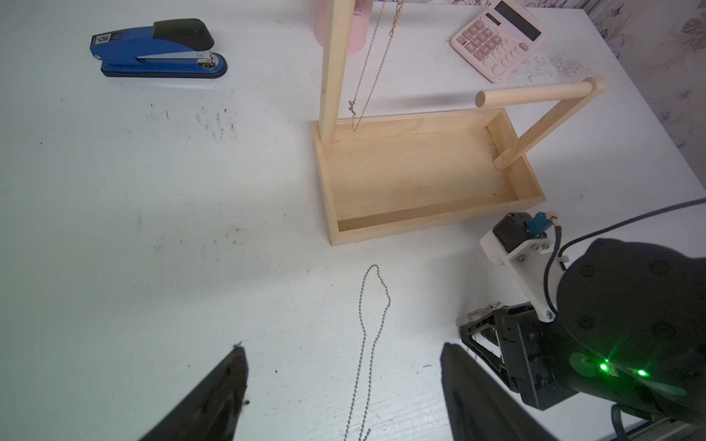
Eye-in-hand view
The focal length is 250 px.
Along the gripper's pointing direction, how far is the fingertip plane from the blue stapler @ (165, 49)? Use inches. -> 12.5
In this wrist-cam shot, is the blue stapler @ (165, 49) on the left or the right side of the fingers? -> left
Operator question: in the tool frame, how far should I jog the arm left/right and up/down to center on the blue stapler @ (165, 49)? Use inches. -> left 9.3, up 4.9
